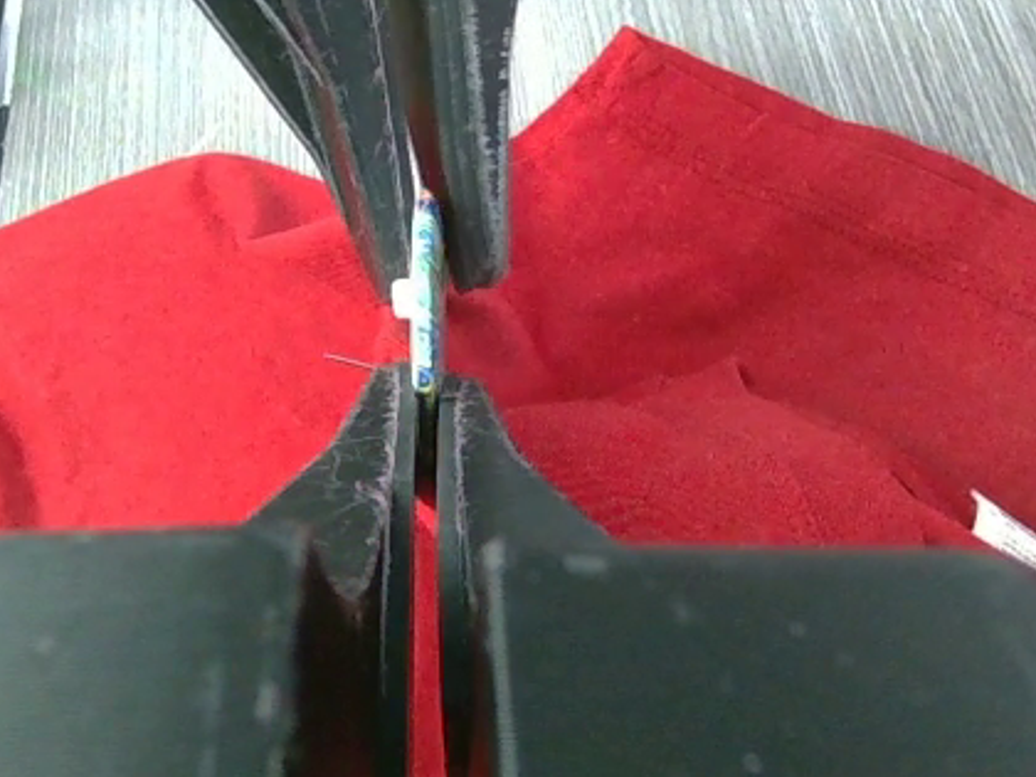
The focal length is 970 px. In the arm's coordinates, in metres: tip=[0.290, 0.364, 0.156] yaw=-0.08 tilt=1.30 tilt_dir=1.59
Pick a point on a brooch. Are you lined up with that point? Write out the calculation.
Brooch: pixel (425, 309)
Going straight down, the gripper lands at: (434, 399)
Gap right in the image ≈ 0.003 m
Gap up in the image ≈ 0.009 m
Image right, in the arm's axes = (cos(yaw), sin(yaw)) = (cos(-0.08), sin(-0.08)) = (0.997, -0.080)
Image up, in the arm's axes = (-sin(yaw), cos(yaw)) = (0.080, 0.997)
Move = gap right × image right + gap up × image up = 0.003 × (0.997, -0.080) + 0.009 × (0.080, 0.997) = (0.004, 0.009) m
Goal = tip + move = (0.290, 0.364) + (0.004, 0.009) = (0.294, 0.373) m
Length of the move = √(0.004² + 0.009²) = 0.010 m
Lined up (within 0.02 m)? 0.010 < 0.02, so yes
